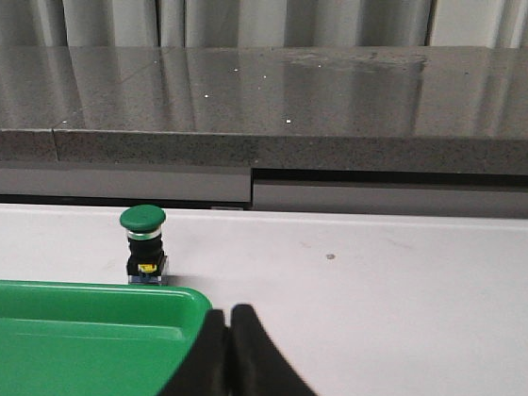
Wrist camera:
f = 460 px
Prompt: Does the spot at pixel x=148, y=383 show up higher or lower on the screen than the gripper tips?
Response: The spot at pixel x=148, y=383 is lower in the image.

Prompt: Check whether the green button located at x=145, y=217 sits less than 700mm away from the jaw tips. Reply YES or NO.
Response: YES

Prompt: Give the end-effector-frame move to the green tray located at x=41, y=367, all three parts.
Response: Should be 139mm left, 153mm down and 182mm forward.

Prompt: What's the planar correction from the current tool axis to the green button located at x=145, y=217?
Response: You'd move 71mm left and 66mm down.

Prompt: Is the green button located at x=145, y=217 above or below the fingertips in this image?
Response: The green button located at x=145, y=217 appears above the fingertips in the image.

